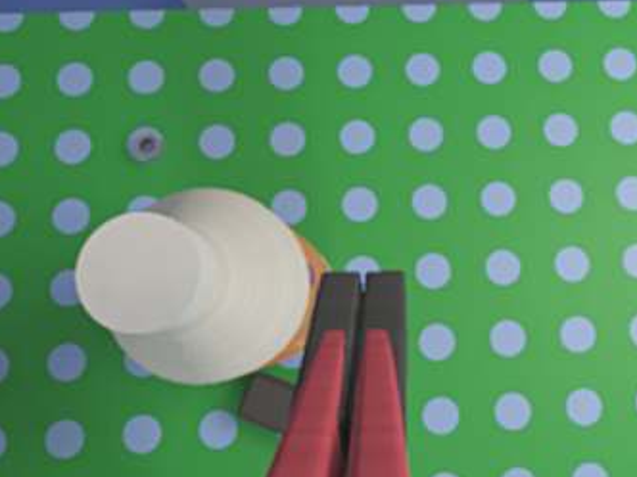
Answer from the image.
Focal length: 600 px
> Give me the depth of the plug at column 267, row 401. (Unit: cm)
29.7
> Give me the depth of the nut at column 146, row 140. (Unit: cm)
33.5
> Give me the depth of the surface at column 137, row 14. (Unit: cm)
35.0
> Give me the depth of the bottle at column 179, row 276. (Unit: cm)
15.7
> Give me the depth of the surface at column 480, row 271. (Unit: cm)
30.6
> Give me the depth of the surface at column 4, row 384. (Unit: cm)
33.0
